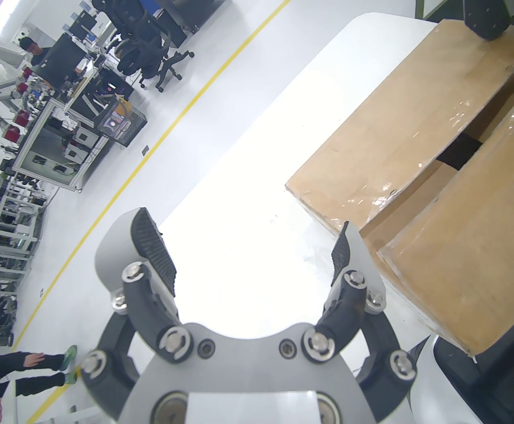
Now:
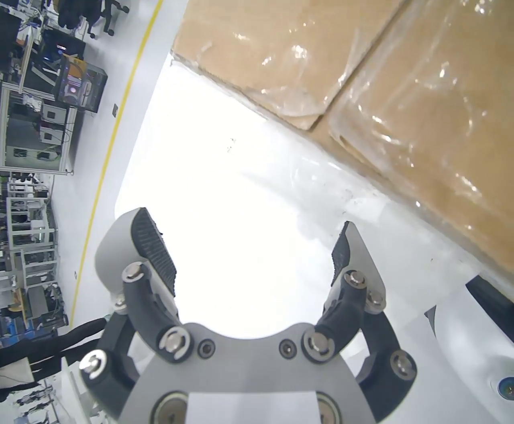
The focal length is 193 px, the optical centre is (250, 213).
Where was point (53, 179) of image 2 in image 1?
[56, 190]
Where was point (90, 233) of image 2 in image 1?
[76, 253]
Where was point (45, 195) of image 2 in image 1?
[41, 203]
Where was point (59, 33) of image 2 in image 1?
[113, 74]
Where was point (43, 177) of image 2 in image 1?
[46, 186]
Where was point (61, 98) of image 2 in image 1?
[100, 127]
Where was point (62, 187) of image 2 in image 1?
[63, 201]
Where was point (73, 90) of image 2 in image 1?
[112, 123]
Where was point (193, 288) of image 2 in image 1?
[214, 325]
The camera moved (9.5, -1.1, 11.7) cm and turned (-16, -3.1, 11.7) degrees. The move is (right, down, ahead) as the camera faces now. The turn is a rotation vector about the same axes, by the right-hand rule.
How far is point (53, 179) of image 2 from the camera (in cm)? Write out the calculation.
Same point in image 1: (56, 190)
Lens distortion: too large to triangulate
Depth by eye ≈ 367.9 cm
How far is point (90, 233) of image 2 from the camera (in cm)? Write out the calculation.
Same point in image 1: (76, 253)
Lens distortion: too large to triangulate
Depth by eye ≈ 244.8 cm
